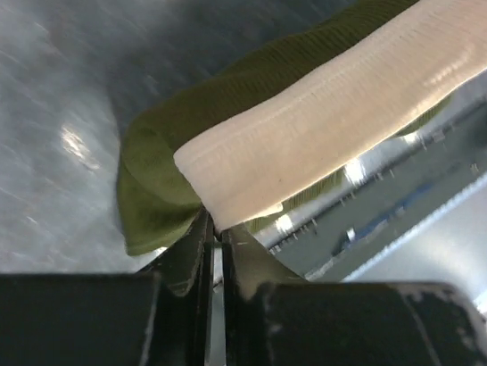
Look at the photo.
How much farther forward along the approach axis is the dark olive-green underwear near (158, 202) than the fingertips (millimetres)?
39 millimetres
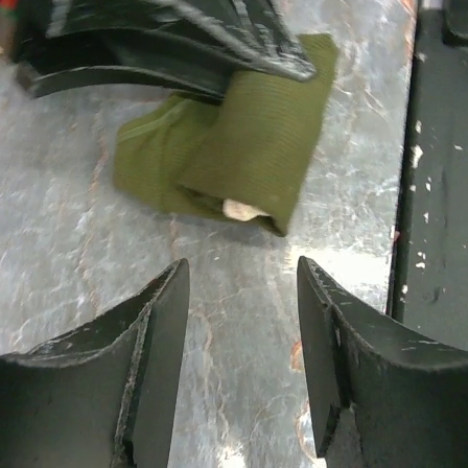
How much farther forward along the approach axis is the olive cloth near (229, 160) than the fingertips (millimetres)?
56 millimetres
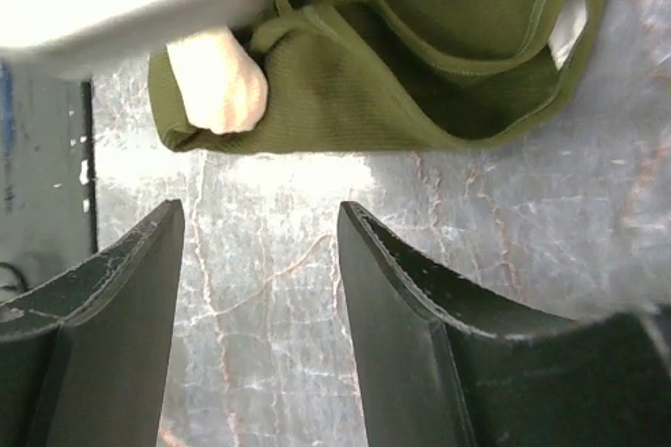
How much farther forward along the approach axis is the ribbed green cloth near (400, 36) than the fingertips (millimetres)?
73 millimetres
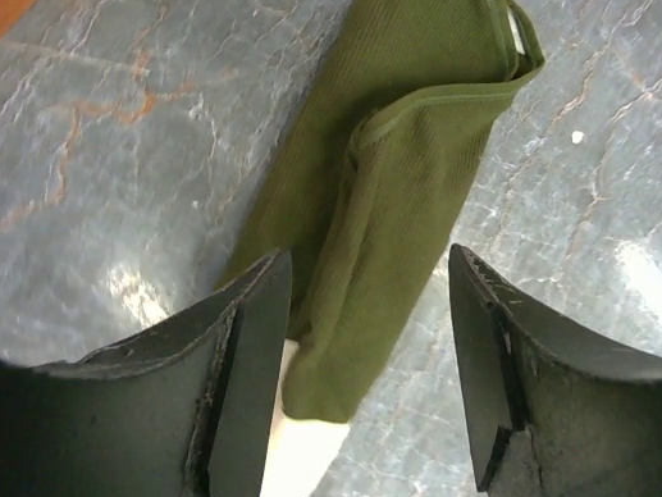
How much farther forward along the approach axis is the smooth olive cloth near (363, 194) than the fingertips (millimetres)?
53 millimetres
